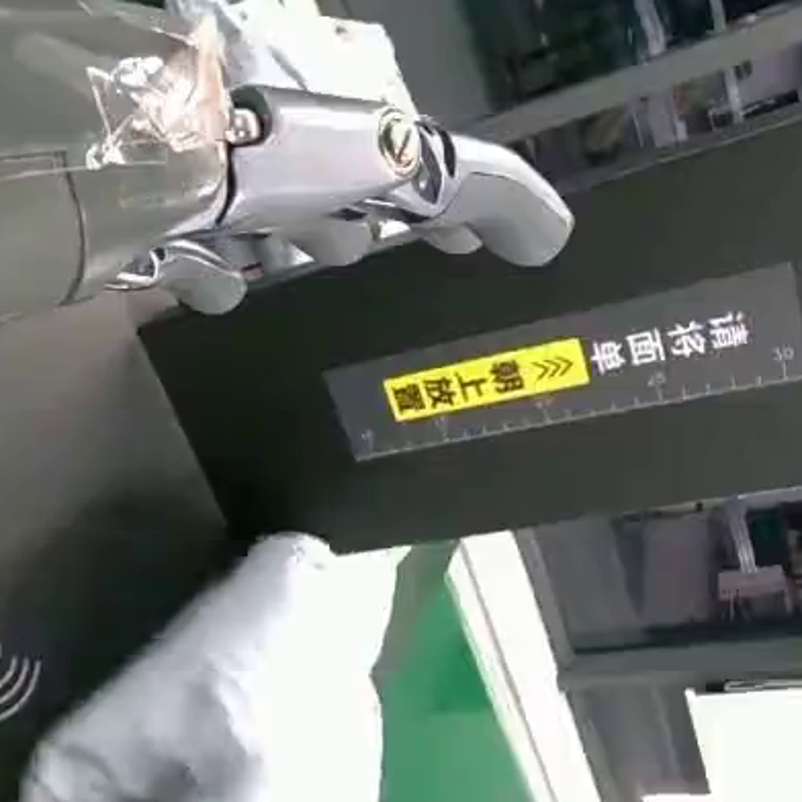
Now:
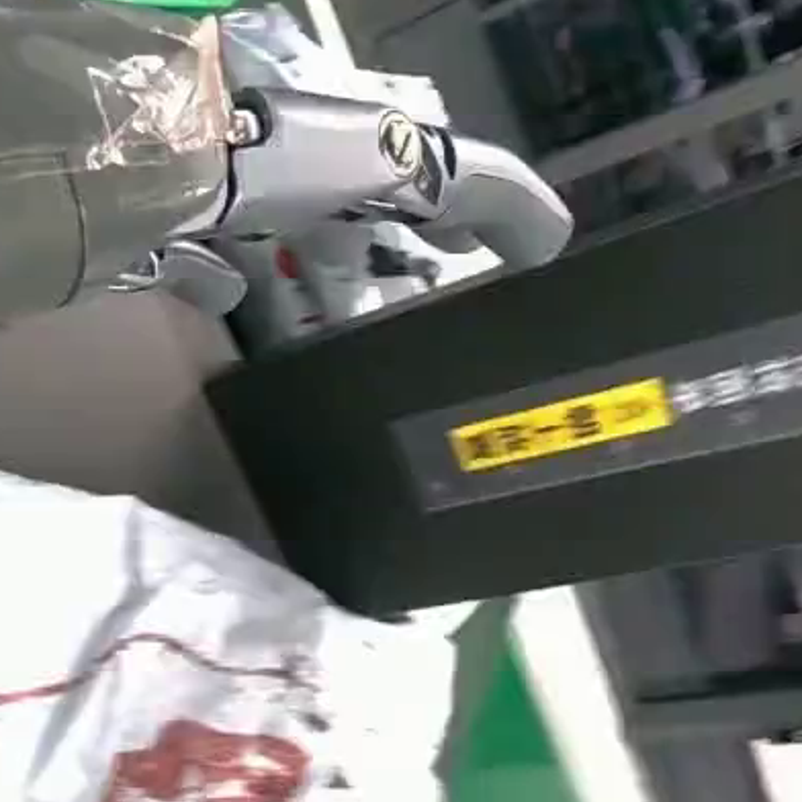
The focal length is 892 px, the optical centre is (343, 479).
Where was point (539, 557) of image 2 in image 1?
[465, 504]
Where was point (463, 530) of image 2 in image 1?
[393, 479]
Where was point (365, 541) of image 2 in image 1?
[299, 486]
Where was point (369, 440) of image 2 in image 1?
[304, 389]
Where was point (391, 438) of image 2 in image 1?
[326, 388]
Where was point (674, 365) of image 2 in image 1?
[593, 325]
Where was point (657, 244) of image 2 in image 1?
[583, 206]
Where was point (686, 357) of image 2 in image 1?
[605, 317]
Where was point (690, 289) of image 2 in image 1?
[613, 251]
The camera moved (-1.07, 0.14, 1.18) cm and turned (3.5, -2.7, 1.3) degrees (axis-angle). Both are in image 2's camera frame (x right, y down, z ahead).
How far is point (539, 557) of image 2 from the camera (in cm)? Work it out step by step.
In image 1: (465, 504)
Lens distortion: small
Corrected for the turn = (465, 504) rotated by (-3.5, 2.7, -1.3) degrees = (510, 556)
Disparity in x = 510 - 539 = -29 px
Pixels from centre = 510 - 343 = 167 px
Depth = (focal length × move right - pixels from centre × move ahead) / disparity = (892 × (-1.07) - 167 × 1.18) / (-29) = (-954.44 - 197.06) / (-29) = -1151.5 / (-29) = 39.7 cm
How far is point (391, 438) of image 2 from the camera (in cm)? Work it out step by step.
In image 1: (326, 388)
Lens distortion: small
Corrected for the turn = (326, 388) rotated by (-3.5, 2.7, -1.3) degrees = (367, 443)
Disparity in x = 367 - 391 = -24 px
Pixels from centre = 367 - 343 = 24 px
Depth = (focal length × move right - pixels from centre × move ahead) / disparity = (892 × (-1.07) - 24 × 1.18) / (-24) = (-954.44 - 28.32) / (-24) = -982.76 / (-24) = 40.9 cm
